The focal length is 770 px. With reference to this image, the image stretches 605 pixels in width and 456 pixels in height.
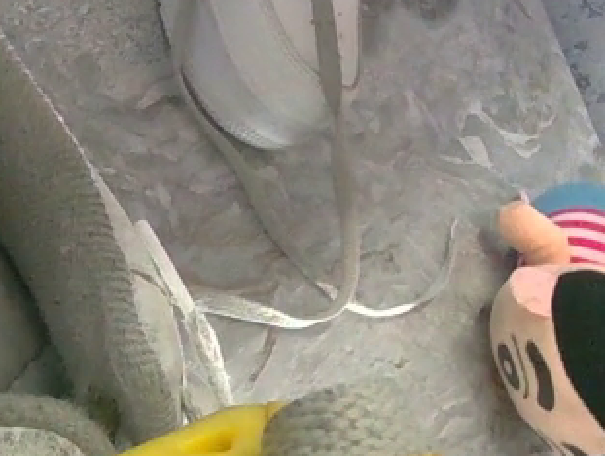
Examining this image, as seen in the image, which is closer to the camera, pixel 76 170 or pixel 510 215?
pixel 76 170

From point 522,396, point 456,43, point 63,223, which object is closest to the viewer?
point 63,223

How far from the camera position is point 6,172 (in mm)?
126

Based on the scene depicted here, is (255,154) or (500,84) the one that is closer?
(255,154)

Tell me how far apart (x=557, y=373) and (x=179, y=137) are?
20.5 cm

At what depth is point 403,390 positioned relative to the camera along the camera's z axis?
14.00 inches

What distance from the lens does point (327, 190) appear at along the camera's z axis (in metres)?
0.347

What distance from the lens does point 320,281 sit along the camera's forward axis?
1.070ft

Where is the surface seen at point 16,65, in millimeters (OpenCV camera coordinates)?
(-49, -28, 125)

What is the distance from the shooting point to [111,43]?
0.267 metres

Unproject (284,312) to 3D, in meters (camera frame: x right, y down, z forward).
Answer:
(-0.007, 0.033, 0.304)

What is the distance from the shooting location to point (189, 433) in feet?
0.273

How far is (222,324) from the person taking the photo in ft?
0.914

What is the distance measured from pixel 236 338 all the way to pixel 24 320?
0.151 metres

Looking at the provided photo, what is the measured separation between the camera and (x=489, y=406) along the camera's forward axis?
0.411 m

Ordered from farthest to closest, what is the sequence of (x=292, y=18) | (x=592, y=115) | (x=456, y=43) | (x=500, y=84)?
(x=592, y=115)
(x=500, y=84)
(x=456, y=43)
(x=292, y=18)

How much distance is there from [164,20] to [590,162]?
1.466 ft

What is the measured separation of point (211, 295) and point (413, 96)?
0.207 metres

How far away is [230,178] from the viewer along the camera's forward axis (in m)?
0.299

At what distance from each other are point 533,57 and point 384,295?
313 mm

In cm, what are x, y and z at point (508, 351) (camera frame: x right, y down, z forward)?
(10.0, 6.0, 38.9)

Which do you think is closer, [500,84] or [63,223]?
[63,223]

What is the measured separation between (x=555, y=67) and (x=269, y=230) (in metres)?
0.401
